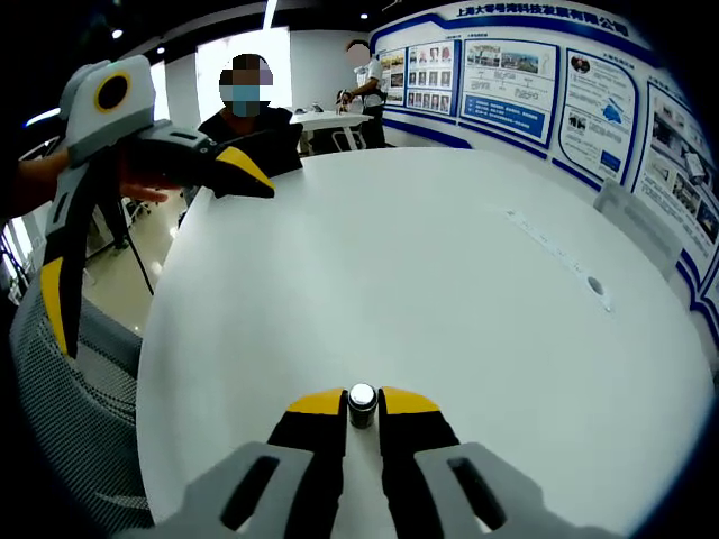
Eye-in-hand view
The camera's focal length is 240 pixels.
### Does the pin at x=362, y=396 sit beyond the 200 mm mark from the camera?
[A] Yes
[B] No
B

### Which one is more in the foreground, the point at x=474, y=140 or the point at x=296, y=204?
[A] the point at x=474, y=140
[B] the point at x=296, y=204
B

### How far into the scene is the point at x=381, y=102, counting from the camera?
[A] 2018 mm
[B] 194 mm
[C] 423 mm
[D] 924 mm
A

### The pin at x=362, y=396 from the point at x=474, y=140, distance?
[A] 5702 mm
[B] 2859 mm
B

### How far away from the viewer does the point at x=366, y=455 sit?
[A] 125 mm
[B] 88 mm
A

